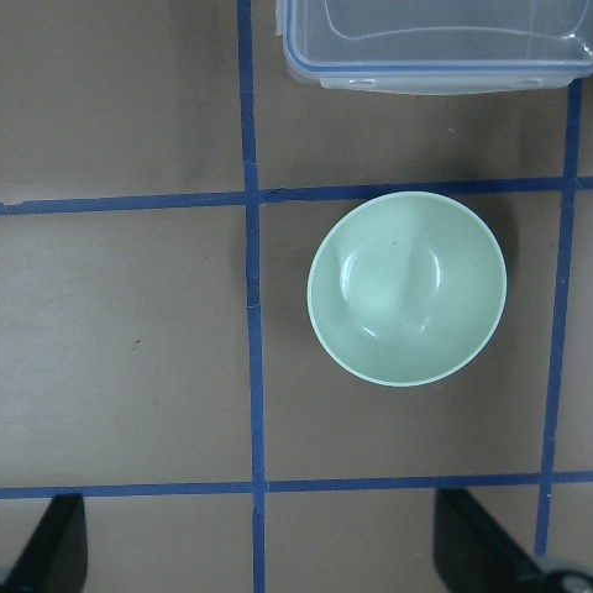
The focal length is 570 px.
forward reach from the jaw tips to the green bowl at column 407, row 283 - 28.7 centimeters
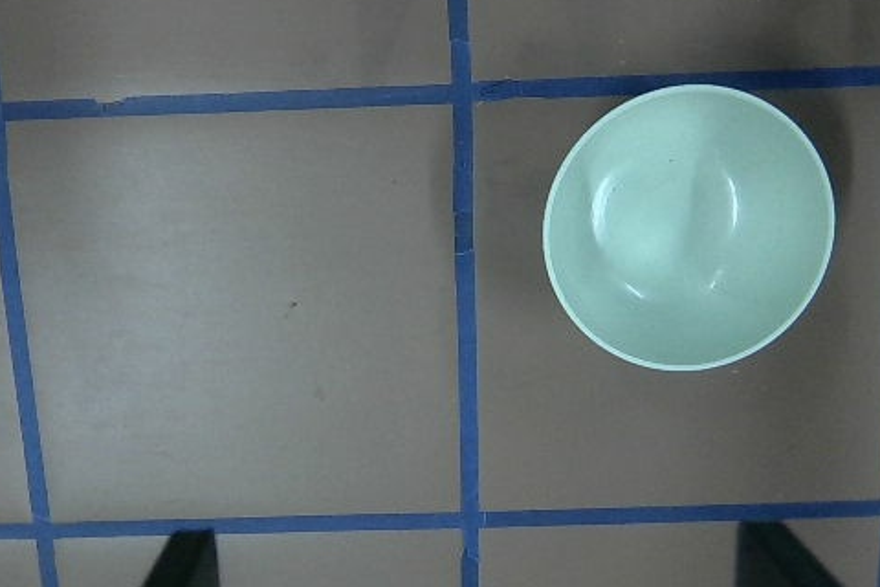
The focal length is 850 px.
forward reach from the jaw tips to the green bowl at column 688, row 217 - 29.2 centimeters
